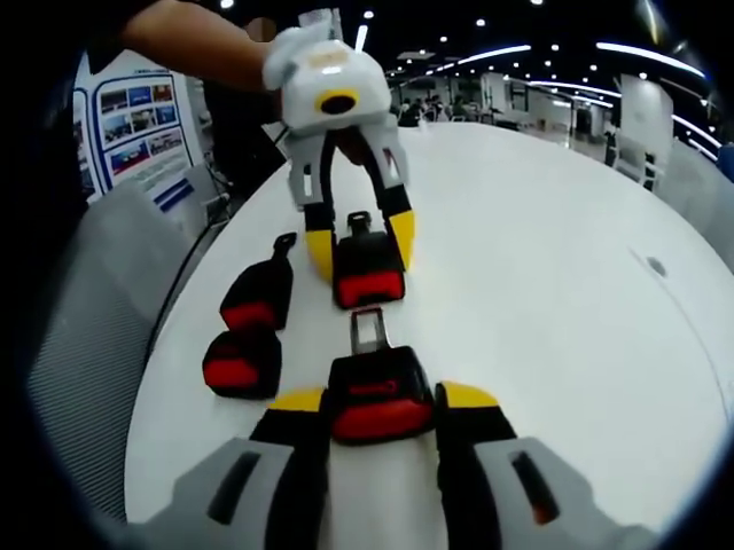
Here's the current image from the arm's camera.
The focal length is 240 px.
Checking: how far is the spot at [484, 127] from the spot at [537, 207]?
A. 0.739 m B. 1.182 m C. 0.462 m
B
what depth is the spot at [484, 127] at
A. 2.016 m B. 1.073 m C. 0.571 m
B
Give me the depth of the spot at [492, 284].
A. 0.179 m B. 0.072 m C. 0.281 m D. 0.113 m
A
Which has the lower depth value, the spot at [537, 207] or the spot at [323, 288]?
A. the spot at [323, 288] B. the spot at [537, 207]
A
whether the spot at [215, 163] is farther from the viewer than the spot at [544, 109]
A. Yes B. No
B
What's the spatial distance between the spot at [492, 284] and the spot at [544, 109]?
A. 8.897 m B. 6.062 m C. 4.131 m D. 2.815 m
B
